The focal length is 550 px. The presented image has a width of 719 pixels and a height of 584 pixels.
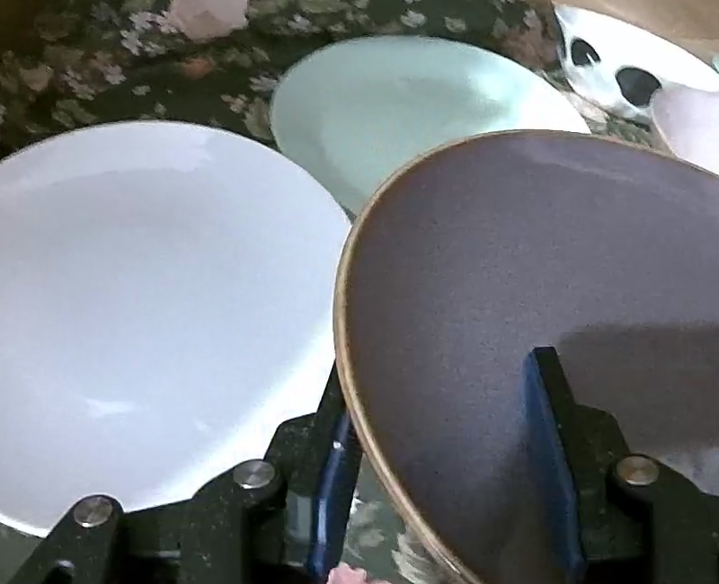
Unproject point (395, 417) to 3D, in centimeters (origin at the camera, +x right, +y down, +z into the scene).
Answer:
(0.7, 2.5, 10.9)

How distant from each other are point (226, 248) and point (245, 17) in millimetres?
150

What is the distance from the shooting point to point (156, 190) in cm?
23.5

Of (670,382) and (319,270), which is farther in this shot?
(319,270)

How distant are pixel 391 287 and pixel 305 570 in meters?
0.073

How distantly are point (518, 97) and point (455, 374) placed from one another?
25.7 centimetres

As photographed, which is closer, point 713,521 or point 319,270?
point 713,521

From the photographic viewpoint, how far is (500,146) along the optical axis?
0.167 meters

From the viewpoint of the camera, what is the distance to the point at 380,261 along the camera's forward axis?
0.133m

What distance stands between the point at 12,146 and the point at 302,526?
25.3 centimetres

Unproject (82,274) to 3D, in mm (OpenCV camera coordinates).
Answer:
(-116, -4, 209)

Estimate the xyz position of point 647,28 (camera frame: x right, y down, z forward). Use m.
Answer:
(0.250, -0.231, 0.398)

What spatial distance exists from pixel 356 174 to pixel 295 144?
0.034 m

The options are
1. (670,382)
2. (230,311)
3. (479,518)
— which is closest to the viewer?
(479,518)

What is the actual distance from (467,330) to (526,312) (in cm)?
2.0

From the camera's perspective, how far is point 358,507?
16.9 cm

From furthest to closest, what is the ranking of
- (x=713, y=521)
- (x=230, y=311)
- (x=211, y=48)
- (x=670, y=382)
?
1. (x=211, y=48)
2. (x=230, y=311)
3. (x=670, y=382)
4. (x=713, y=521)

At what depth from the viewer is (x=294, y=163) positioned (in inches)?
9.45

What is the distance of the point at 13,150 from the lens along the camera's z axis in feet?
0.778

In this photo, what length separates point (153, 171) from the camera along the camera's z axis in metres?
0.238

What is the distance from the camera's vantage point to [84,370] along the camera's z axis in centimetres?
18.5

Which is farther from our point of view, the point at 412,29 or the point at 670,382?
the point at 412,29

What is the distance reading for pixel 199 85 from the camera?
0.297 metres
